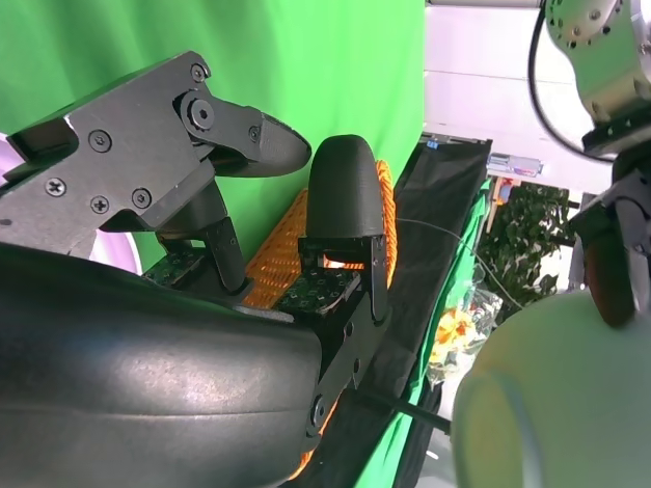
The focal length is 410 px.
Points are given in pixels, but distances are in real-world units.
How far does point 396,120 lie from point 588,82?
42.7cm

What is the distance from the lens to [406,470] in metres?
1.13

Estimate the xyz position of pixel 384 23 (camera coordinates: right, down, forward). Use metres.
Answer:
(0.079, -0.294, 0.532)

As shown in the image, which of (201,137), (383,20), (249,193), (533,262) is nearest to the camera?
(201,137)

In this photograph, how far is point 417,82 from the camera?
0.72 m

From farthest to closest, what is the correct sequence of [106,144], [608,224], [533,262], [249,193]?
[533,262] → [249,193] → [608,224] → [106,144]

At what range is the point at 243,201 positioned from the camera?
1.142ft

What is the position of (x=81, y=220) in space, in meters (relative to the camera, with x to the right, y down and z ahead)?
(-0.052, -0.005, 0.086)

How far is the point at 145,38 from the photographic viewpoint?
233 mm

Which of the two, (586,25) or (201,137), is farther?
(586,25)

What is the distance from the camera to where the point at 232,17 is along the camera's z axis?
29.0 centimetres

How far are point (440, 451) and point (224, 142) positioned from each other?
1689mm

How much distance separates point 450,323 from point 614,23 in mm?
889

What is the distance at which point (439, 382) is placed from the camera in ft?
3.69

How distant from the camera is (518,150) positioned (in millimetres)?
2796

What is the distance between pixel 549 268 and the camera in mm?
4690

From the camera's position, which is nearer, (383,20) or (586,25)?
(586,25)

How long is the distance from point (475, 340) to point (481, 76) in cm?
207.7

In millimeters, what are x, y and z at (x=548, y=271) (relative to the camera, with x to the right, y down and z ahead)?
(2613, 323, 4681)

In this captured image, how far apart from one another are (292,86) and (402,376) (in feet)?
2.38

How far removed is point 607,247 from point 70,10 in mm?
287

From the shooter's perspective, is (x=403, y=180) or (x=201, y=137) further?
(x=403, y=180)

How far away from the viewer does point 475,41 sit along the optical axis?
2.43 m
